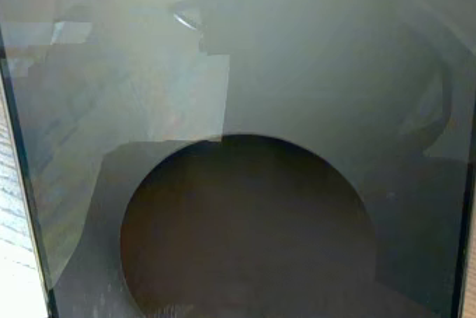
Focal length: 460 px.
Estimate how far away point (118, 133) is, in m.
0.069
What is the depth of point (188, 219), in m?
0.075
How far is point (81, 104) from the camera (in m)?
0.068
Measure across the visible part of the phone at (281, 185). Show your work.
Real span ≈ 7.1 cm
Opposite edges: (23, 185), (473, 185)
Span in pixels = 473 - 23 = 450 px
